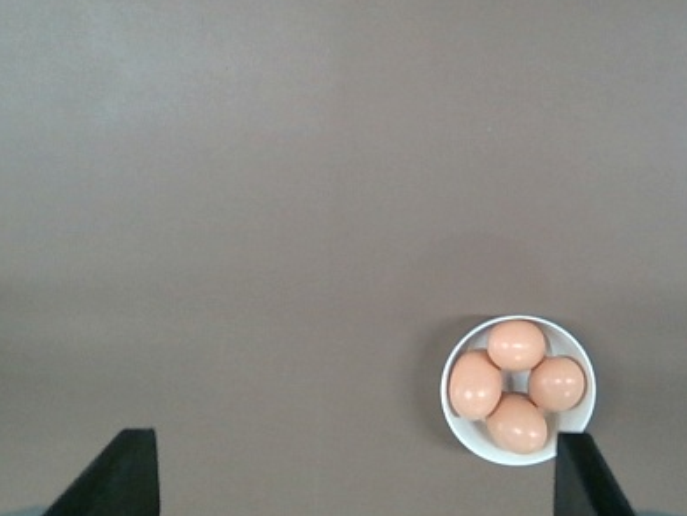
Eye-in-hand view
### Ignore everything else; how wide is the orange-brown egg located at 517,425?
1.8 inches

